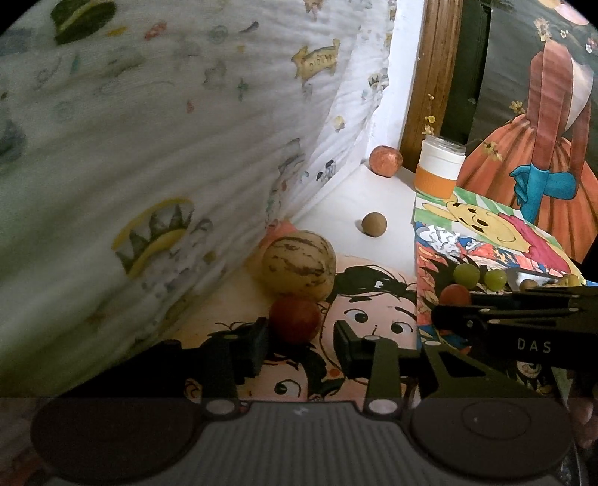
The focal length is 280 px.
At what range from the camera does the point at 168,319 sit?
0.108 meters

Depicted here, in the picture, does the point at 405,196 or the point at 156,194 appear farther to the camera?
the point at 405,196

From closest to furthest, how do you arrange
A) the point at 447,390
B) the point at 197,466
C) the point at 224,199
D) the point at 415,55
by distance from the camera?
the point at 197,466 → the point at 447,390 → the point at 224,199 → the point at 415,55

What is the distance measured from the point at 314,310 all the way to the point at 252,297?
5.0 cm

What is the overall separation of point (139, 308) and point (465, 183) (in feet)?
2.724

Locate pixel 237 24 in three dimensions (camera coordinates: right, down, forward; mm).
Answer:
(-23, -86, 72)

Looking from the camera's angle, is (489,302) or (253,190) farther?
(489,302)

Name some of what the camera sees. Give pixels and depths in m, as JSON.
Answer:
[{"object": "dark red fruit", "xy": [296, 319], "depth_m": 0.150}, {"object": "printed cloth", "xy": [150, 150], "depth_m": 0.069}]

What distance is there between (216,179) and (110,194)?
49 mm

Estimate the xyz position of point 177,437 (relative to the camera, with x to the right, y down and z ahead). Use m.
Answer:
(-0.025, 0.036, 0.043)

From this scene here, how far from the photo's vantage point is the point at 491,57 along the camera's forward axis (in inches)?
17.85

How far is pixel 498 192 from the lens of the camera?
25.27 inches

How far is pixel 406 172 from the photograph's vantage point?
52.7cm

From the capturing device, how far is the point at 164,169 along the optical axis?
0.078 meters

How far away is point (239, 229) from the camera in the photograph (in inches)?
5.57

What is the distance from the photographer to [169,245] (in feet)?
0.298

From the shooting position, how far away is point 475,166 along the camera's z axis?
64.1cm

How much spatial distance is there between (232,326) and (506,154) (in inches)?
32.02
